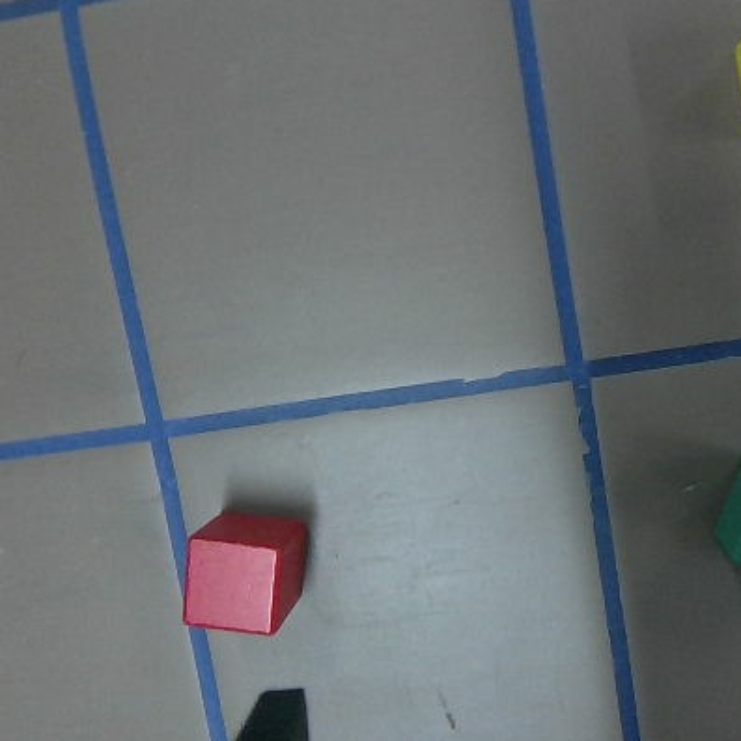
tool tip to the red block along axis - 279 mm
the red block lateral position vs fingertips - 144 mm to the left
